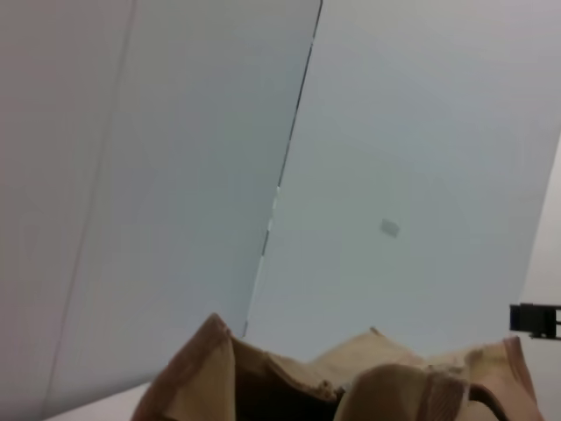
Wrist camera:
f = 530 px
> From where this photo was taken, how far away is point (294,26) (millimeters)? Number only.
826
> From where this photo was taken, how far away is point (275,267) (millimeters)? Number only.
897
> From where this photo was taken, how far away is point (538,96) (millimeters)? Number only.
767
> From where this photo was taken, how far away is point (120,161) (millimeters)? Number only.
562
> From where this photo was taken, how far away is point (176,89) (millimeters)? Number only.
616
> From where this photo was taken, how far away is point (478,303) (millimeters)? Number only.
784
